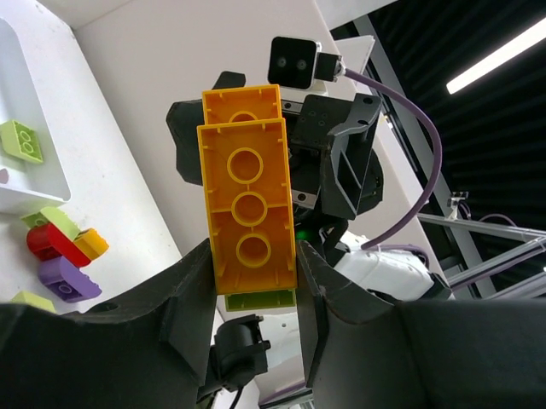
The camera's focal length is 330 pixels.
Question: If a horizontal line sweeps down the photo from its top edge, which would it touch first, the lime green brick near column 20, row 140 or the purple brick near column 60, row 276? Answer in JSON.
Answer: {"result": "the lime green brick"}

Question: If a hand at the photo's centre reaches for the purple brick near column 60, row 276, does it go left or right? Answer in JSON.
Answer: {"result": "left"}

